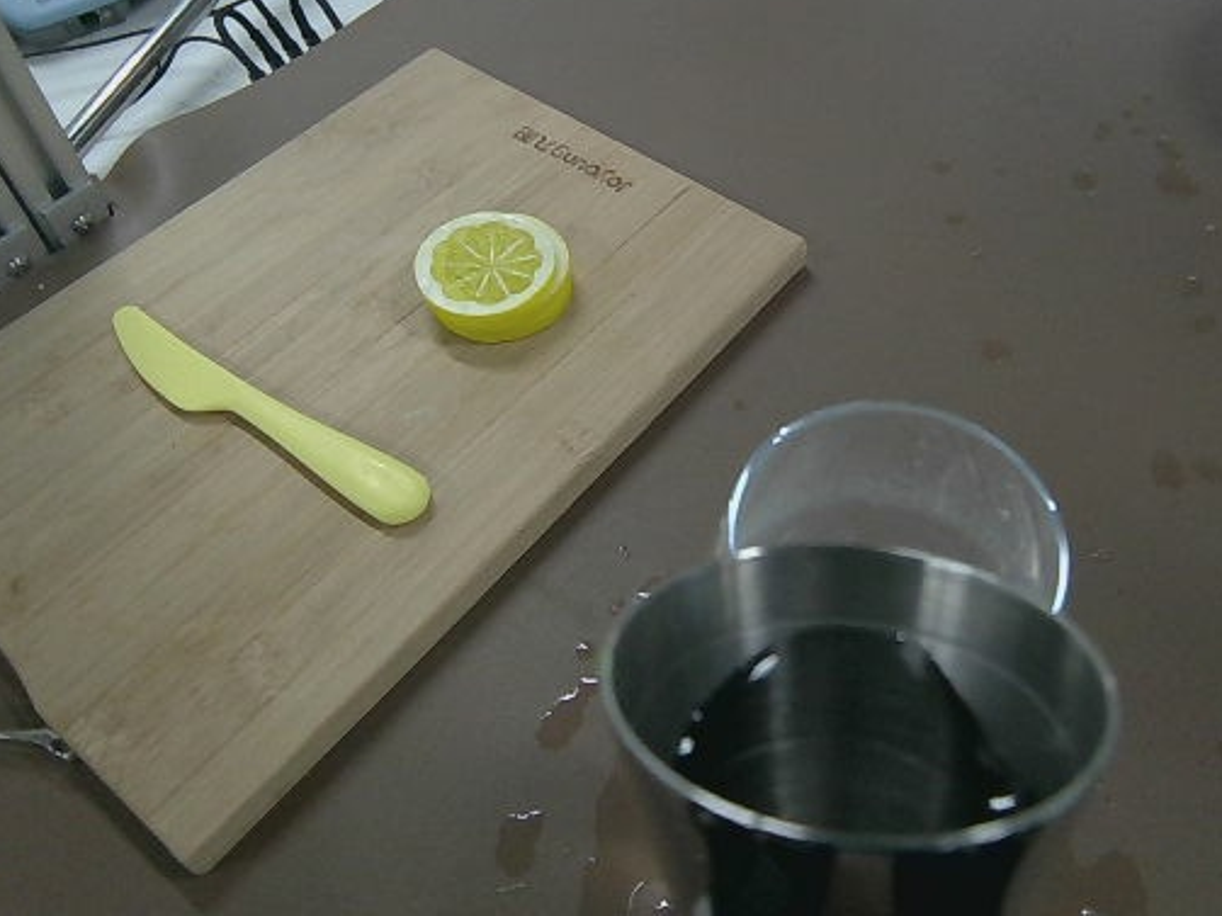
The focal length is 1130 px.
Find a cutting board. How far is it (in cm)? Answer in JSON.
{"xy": [438, 579], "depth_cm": 39.5}
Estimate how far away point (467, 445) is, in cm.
43.0
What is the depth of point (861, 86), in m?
0.600
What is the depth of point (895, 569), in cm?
19.1
